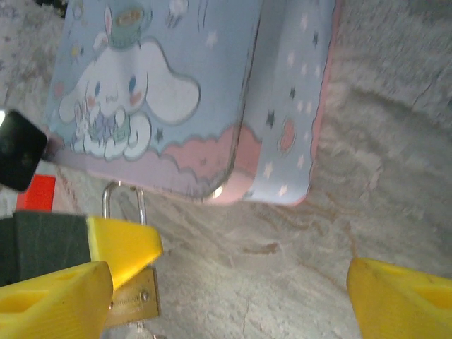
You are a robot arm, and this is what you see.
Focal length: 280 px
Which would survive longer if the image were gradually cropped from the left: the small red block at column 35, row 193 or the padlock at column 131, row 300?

The padlock

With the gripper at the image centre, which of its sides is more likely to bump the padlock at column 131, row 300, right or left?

Left

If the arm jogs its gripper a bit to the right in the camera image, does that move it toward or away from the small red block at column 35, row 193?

Away from

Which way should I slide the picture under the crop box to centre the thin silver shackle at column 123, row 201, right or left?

Right

